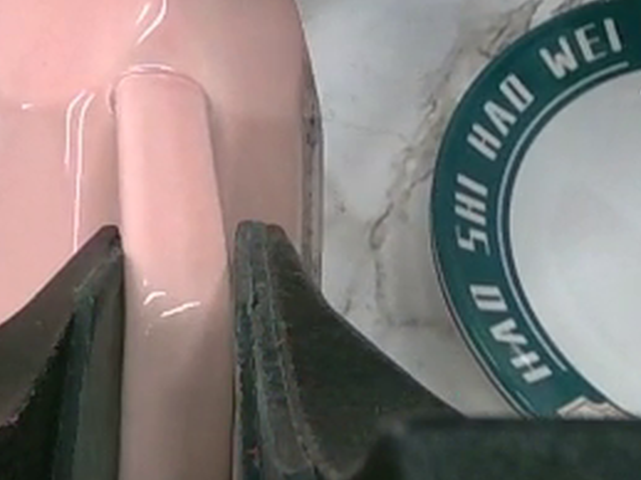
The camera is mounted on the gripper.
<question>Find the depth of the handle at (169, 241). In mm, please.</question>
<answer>129 millimeters</answer>
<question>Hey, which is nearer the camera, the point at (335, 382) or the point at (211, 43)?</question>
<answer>the point at (335, 382)</answer>
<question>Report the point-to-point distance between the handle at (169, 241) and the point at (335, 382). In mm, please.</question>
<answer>48 millimeters</answer>
